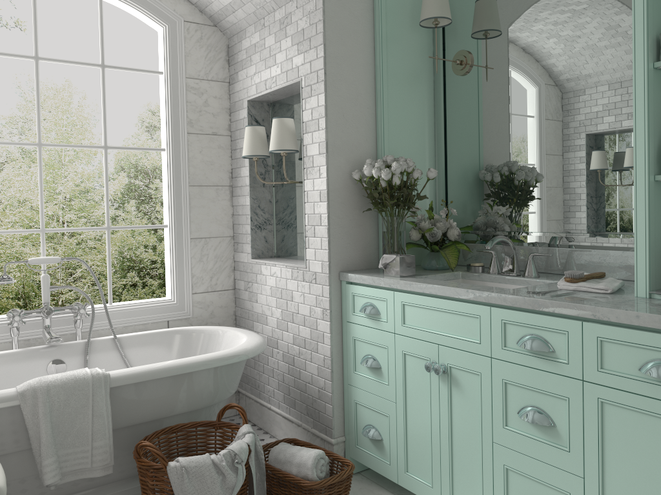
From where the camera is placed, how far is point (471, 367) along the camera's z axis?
8.01ft

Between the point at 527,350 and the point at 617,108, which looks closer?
the point at 527,350

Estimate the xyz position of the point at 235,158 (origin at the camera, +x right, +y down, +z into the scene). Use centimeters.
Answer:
(-68, -46, 409)

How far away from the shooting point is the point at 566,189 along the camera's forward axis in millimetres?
2839

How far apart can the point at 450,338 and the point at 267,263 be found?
1.55 m

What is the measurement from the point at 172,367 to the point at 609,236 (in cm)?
216

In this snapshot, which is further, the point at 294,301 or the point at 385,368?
the point at 294,301

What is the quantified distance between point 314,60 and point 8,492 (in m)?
2.58

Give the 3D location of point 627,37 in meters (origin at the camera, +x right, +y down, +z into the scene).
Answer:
(1.33, -0.84, 2.57)

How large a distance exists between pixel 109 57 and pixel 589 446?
843 cm

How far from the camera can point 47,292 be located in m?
3.30

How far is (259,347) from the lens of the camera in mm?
3175

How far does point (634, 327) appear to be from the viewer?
1907 millimetres

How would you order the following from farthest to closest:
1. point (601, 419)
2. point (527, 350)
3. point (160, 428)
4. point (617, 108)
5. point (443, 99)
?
point (443, 99) → point (160, 428) → point (617, 108) → point (527, 350) → point (601, 419)

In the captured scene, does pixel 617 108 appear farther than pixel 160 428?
No

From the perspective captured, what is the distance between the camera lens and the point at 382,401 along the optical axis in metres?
2.94

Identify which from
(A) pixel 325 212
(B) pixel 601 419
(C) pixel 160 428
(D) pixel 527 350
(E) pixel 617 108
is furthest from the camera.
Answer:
(A) pixel 325 212

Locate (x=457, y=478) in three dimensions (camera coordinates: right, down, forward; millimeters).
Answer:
(563, 1134, 2540)

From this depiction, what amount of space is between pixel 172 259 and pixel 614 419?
9.37ft

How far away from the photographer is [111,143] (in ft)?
28.1

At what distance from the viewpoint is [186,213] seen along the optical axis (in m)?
3.95

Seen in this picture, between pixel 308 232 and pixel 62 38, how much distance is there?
6658mm

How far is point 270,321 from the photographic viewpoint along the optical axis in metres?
3.74
